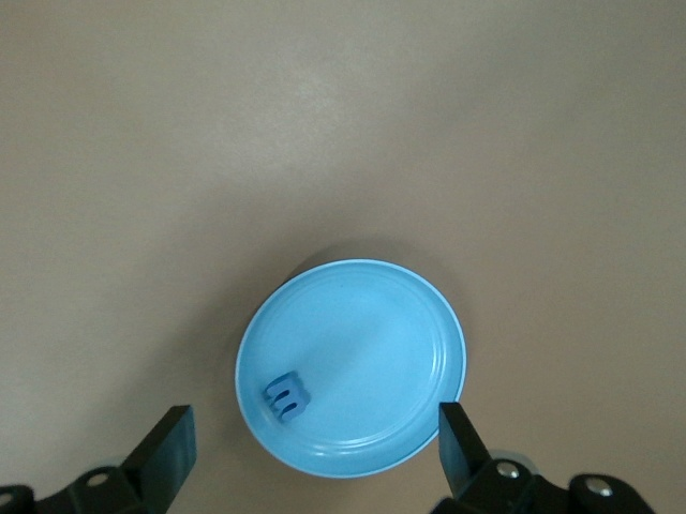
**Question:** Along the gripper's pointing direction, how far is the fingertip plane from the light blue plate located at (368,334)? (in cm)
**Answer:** 20.1 cm.

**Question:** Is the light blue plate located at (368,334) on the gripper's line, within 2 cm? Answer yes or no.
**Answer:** No.

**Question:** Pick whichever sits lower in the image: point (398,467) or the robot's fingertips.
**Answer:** Point (398,467).

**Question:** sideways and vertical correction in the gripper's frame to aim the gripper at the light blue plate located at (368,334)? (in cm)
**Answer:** 3.3 cm to the right and 3.1 cm down.

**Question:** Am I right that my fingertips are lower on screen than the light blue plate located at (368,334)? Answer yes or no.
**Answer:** Yes.

